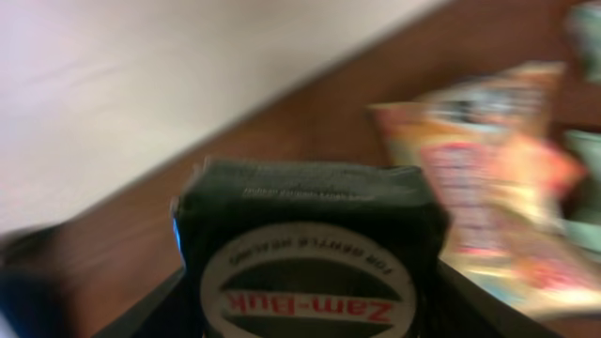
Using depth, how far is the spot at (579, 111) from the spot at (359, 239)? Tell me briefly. Just about 35.5 cm.
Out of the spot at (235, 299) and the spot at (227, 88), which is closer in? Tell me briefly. The spot at (235, 299) is closer to the camera.
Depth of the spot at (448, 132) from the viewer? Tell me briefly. About 24.6 cm from the camera.
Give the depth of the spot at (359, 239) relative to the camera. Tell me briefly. 6.6 cm.
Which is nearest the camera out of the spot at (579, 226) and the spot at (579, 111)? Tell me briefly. It looks like the spot at (579, 226) is nearer.
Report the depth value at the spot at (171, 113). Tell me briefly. Around 28.2 cm.
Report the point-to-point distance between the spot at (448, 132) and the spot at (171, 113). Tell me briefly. About 24.4 cm, straight-line.
